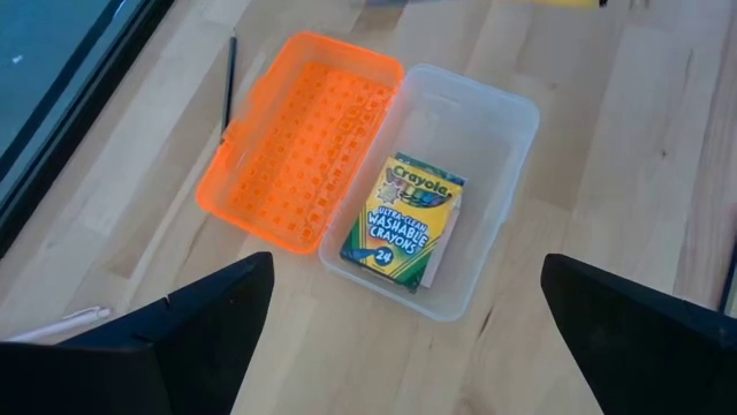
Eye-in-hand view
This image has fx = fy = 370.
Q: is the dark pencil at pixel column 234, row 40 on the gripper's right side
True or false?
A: False.
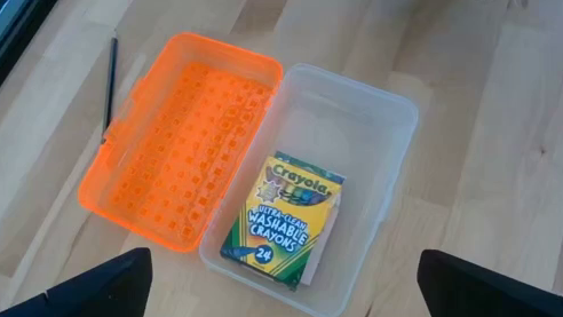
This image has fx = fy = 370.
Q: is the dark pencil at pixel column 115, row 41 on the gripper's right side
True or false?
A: False.
